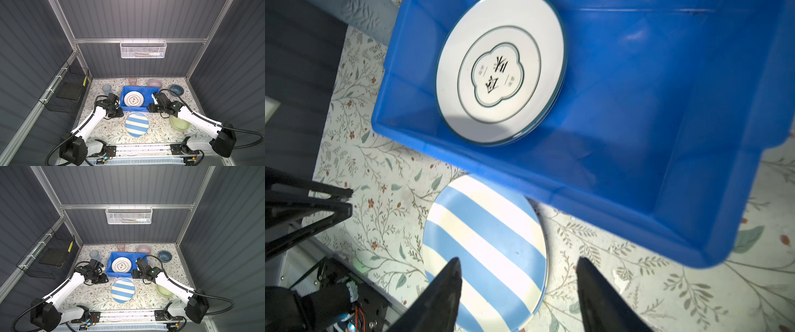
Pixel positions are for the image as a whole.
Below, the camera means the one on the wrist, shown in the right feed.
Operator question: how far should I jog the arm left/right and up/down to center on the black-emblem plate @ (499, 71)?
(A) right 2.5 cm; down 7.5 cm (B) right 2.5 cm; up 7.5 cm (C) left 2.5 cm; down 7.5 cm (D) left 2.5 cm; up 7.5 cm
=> D
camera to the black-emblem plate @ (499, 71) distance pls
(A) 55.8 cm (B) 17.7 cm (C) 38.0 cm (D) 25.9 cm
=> D
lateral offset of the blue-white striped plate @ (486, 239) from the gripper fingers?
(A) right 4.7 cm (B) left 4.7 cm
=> B
